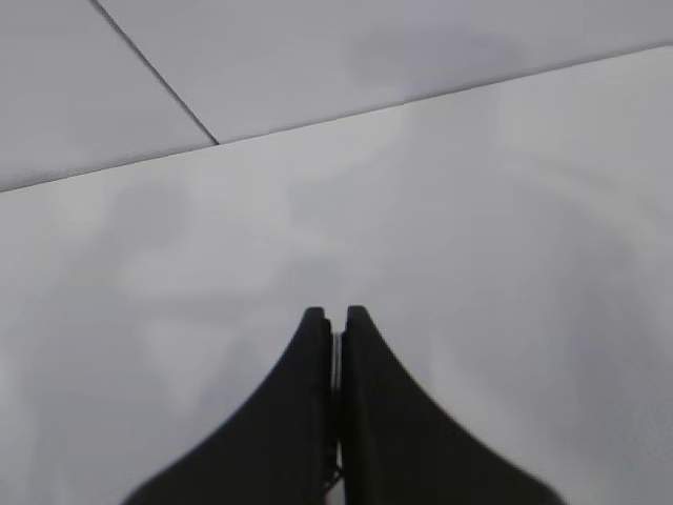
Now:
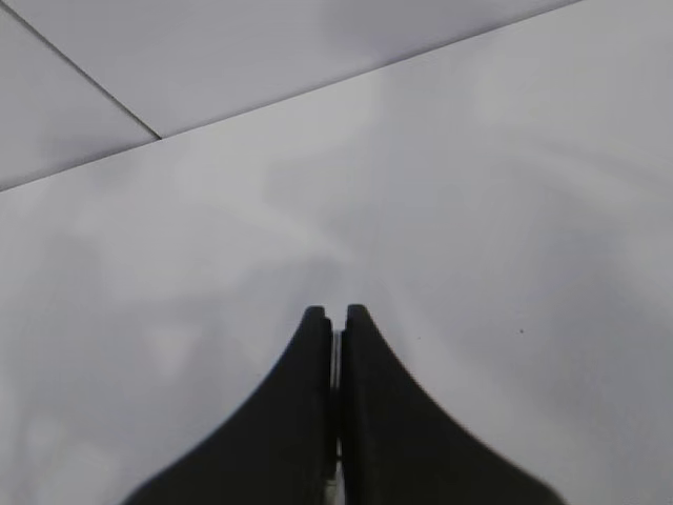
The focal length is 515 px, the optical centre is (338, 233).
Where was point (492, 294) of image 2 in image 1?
[543, 326]
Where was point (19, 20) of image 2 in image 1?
[109, 19]
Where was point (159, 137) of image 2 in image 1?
[217, 142]
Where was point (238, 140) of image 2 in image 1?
[295, 153]
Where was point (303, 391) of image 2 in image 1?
on the gripper
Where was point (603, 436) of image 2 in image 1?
[647, 477]
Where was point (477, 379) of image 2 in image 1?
[523, 409]
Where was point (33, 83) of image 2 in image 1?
[109, 80]
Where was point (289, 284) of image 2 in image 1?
[337, 297]
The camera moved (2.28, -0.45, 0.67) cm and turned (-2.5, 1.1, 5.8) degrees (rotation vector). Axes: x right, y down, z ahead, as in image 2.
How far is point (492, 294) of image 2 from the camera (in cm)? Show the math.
In image 1: (543, 326)
Lens distortion: small
With the camera's turn undone = (543, 326) rotated by (2.5, -1.1, -5.8) degrees = (538, 282)
Parallax in x = 538 - 492 = 46 px
Pixels from centre = 538 - 338 = 200 px
Depth = (focal length * move right - pixels from centre * move ahead) / parallax = (515 * 2.28 - 200 * 0.67) / 46 = (1174.2 - 134) / 46 = 1040.2 / 46 = 22.6 cm
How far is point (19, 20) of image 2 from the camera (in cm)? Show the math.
In image 1: (109, 19)
Lens distortion: small
With the camera's turn undone = (109, 19) rotated by (2.5, -1.1, -5.8) degrees = (70, 16)
Parallax in x = 70 - 19 = 51 px
Pixels from centre = 70 - 338 = -268 px
Depth = (focal length * move right - pixels from centre * move ahead) / parallax = (515 * 2.28 - (-268) * 0.67) / 51 = (1174.2 - (-179.56)) / 51 = 1353.76 / 51 = 26.5 cm
